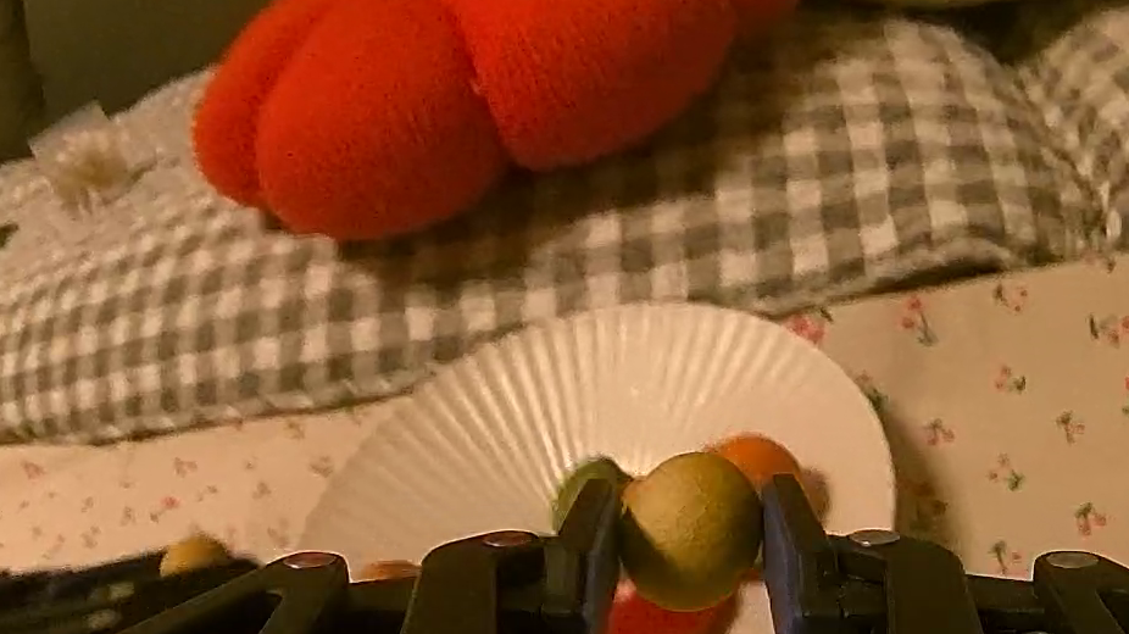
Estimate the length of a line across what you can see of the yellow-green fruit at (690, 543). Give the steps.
Physical span ≈ 2.3 cm
Opposite edges: (690, 454), (690, 610)
Apparent span = 610 − 454 = 156 px
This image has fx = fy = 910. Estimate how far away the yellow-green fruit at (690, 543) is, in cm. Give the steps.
Depth = focal length × physical span ÷ apparent span = 910 × 2.3 ÷ 156 = 13.4 cm
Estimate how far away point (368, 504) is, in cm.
31.8
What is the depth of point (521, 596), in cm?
9.5
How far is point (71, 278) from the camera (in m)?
0.495
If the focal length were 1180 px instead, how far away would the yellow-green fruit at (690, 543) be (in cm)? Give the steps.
Depth = focal length × physical span ÷ apparent span = 1180 × 2.3 ÷ 156 = 17.4 cm
